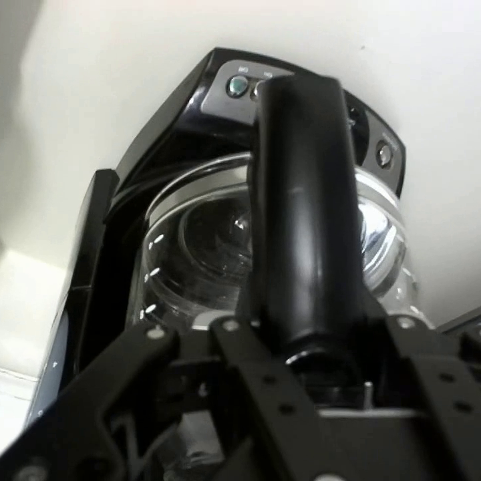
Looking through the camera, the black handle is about 13.5 cm away.
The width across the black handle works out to 3.2 cm.
